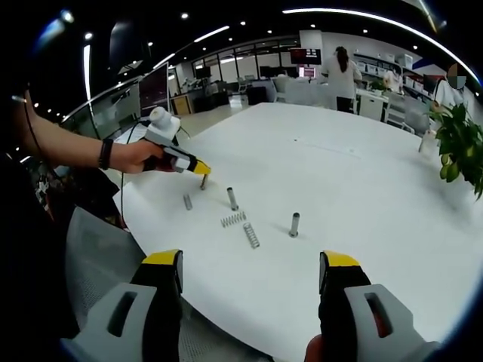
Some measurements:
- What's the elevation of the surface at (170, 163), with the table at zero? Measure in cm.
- roughly 11.2 cm
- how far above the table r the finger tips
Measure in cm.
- roughly 13.8 cm
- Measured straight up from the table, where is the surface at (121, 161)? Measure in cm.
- roughly 17.1 cm
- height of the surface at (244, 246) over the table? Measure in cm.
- roughly 0.0 cm
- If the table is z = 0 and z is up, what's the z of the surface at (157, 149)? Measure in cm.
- roughly 15.6 cm
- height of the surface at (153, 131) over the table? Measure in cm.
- roughly 19.5 cm
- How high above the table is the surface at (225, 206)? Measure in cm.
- roughly 0.0 cm
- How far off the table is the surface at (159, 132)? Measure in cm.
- roughly 18.7 cm
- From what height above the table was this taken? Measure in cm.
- roughly 26.5 cm
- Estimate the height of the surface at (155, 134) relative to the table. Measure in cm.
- roughly 18.7 cm
